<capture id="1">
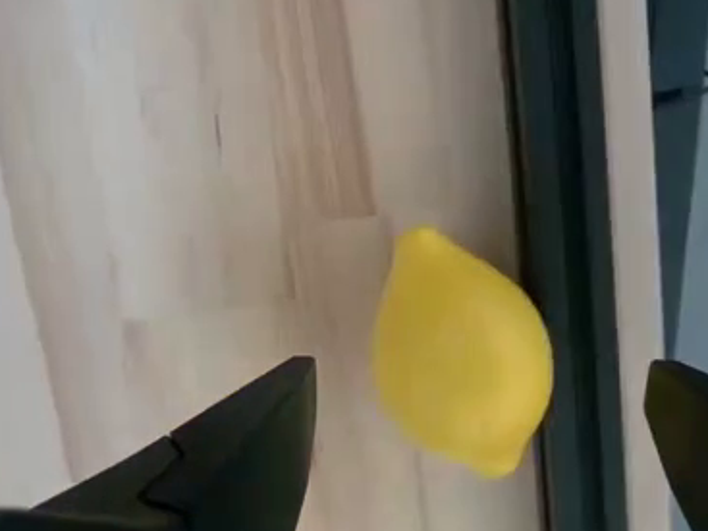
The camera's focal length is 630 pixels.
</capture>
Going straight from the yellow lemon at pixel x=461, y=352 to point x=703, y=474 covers 2.6 inches.
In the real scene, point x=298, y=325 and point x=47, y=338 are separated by 2.7 inches, point to point.
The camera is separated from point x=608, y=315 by 6.6 inches.
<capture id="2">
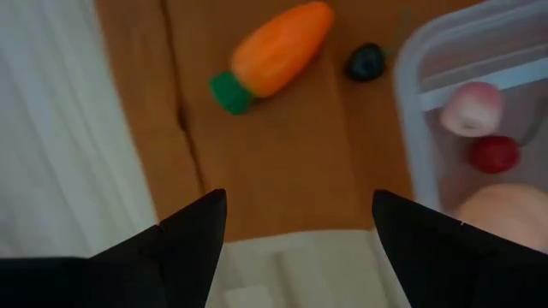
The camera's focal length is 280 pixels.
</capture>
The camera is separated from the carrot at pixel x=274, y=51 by 6.7 inches.
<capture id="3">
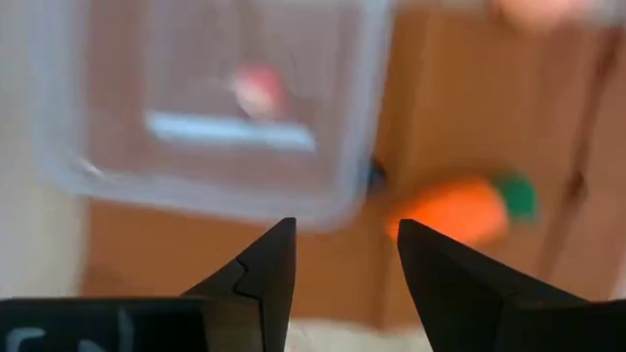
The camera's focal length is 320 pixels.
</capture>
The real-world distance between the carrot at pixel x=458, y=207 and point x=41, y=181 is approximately 11.5 inches.
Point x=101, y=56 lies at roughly 8.5 inches from the camera.
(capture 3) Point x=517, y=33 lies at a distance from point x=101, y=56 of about 10.8 inches.
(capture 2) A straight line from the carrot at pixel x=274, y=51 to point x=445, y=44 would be 4.3 inches long.
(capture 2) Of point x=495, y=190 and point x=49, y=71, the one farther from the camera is point x=49, y=71.
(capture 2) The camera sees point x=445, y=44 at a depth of 6.9 inches.
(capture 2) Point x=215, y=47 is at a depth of 8.1 inches.
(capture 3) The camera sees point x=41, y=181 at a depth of 9.2 inches.
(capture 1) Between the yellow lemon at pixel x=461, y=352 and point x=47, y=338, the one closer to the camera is the yellow lemon at pixel x=461, y=352.
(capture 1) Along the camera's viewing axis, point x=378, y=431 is 7.3 inches out.
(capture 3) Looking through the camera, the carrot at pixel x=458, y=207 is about 7.8 inches away.
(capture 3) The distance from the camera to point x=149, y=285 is 9.6 inches.
